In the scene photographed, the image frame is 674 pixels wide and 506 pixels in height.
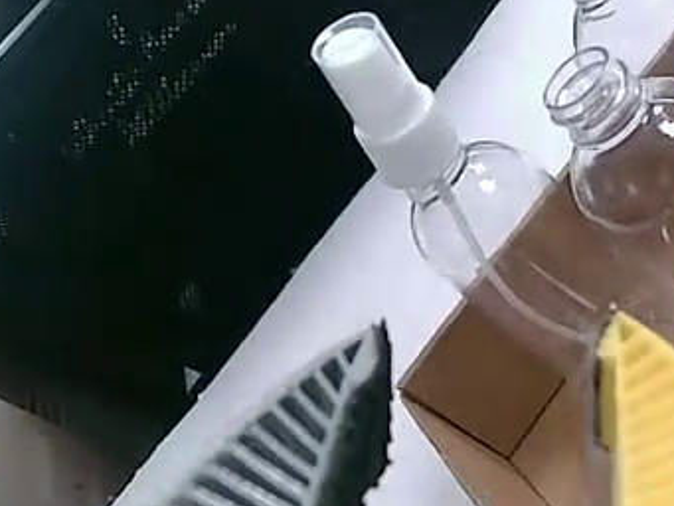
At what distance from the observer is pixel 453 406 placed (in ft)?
0.839

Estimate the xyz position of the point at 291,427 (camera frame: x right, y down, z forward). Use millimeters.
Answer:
(-5, 19, 100)

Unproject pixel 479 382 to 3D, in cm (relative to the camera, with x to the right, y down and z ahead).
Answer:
(4.0, 3.6, 25.4)

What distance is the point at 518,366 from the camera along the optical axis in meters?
0.256

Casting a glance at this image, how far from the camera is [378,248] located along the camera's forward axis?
14.57 inches

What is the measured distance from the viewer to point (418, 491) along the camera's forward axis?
28.4 centimetres

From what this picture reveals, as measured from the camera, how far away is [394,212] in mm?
376

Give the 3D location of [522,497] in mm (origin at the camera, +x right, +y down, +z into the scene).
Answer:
(48, 63, 234)

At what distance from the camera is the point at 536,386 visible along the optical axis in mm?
259

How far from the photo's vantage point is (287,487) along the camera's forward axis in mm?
93

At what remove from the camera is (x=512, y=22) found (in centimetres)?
39.4

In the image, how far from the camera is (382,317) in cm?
34.3
